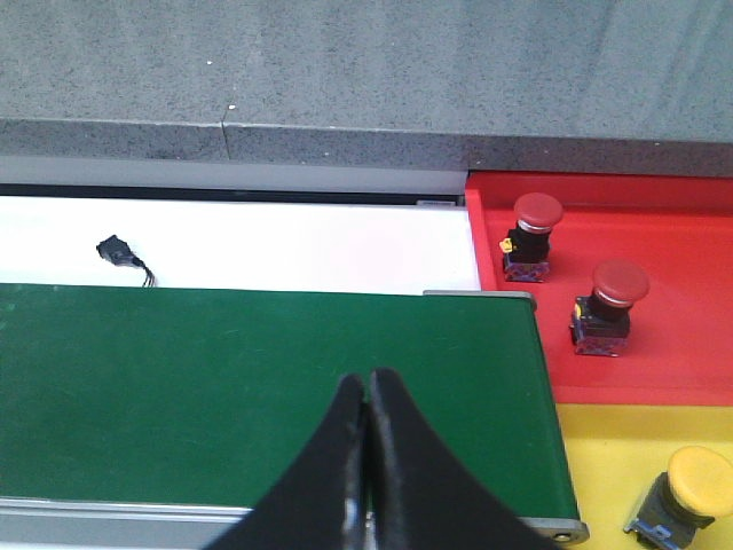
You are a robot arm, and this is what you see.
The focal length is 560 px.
If I nudge the red-capped button at (620, 280) horizontally to increase its separation from the gripper, does it move left or right?
=> right
If y increases upward from the bottom of the image, is the y of the red-capped button at (620, 280) minus the y of the yellow button at (701, 474) positive or negative?
=> positive
From the viewpoint of someone looking back toward the camera, is the yellow button at (701, 474) on their right or left?
=> left
Should a rope on the red-capped button at (620, 280) be pulled rightwards to centre it in the frame?
=> no
From the camera's view, if the gripper moved a little rightward, would the space between it and the yellow button at (701, 474) get smaller or larger?
=> smaller
